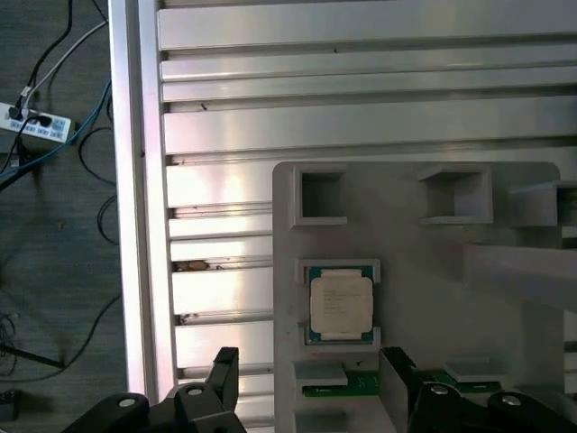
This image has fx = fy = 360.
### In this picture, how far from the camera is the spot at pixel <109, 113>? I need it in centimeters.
Depth: 107.7 cm.

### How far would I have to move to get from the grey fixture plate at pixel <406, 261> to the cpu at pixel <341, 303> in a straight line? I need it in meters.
0.060 m or so.

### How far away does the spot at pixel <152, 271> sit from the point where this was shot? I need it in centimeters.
It's roughly 26.5 cm from the lens.

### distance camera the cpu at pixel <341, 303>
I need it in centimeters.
It's about 24.6 cm away.

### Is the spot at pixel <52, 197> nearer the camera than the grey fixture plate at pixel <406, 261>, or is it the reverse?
Closer: the grey fixture plate at pixel <406, 261>

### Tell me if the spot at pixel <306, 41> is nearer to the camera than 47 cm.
yes

